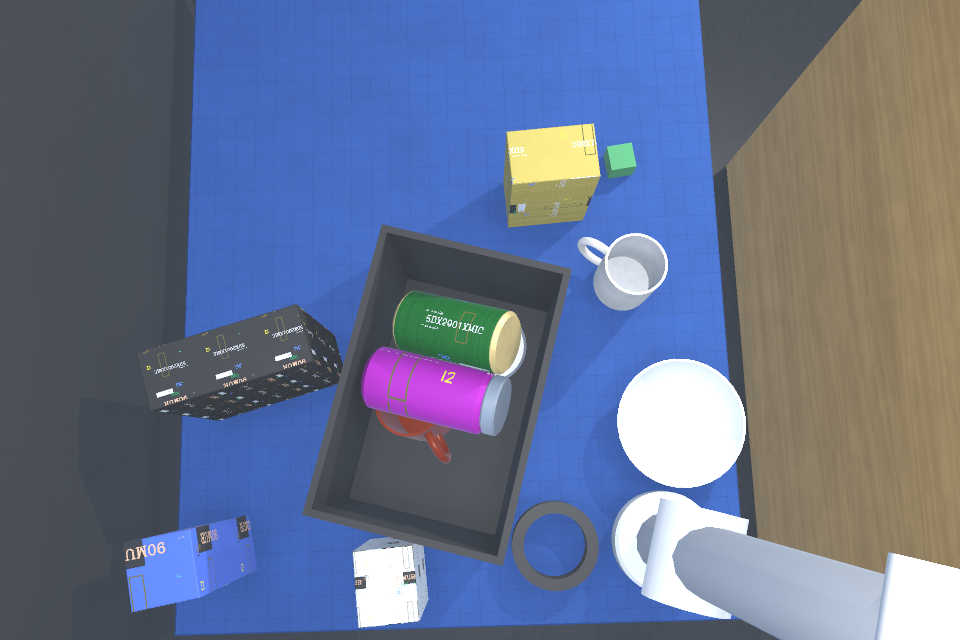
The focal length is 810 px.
**Can you tell how far the jar at 436,391 is from the camera? Tell me briefly.**
32.2 inches, roughly.

**Who is nearer to the camera, the can at 457,331 or the spot at 798,580? Answer in a sentence.**
The closer one is the spot at 798,580.

**From where this photo was taken, how far away is the spot at 744,498? Answer in a sentence.**
That's 72.1 inches.

**At what distance from the camera does the box at 188,562 appear? Tell me briefly.**
Roughly 31.2 inches.

**Are the camera and the mug at 627,269 more than 100 inches apart?**
No

**How long would a straight line from the box at 188,562 to the can at 457,331 be? Tell me briefly.**
13.7 inches

**Does the spot at 191,388 or the spot at 953,201 sit farther from the camera? Answer in a sentence.**
My answer is the spot at 953,201.

**How much distance separates the camera from the spot at 169,420? Answer in a sentence.**
It's about 42.1 inches away.

